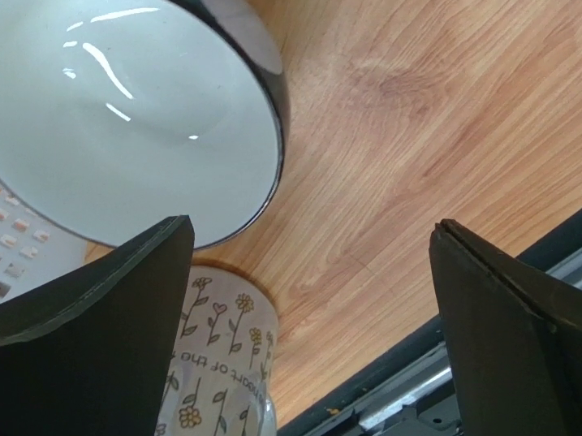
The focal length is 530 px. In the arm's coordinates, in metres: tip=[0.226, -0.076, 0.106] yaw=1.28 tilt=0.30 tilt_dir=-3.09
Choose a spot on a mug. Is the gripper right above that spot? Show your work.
Mug: pixel (216, 421)
Spot straight below the gripper: (332, 82)
Offset right in the image ≈ -0.045 m
Offset up in the image ≈ -0.131 m
Image right, in the arm's axes = (cos(yaw), sin(yaw)) = (cos(1.28), sin(1.28)) = (0.287, 0.958)
Image up, in the arm's axes = (-sin(yaw), cos(yaw)) = (-0.958, 0.287)
Move = offset right × image right + offset up × image up = -0.045 × (0.287, 0.958) + (-0.131) × (-0.958, 0.287) = (0.113, -0.081) m
Goal = tip + move = (0.226, -0.076) + (0.113, -0.081) = (0.339, -0.157) m
Distance to move = √(0.113² + (-0.081)²) = 0.139 m
Lined up (within 0.02 m)? 0.139 ≥ 0.02, so no
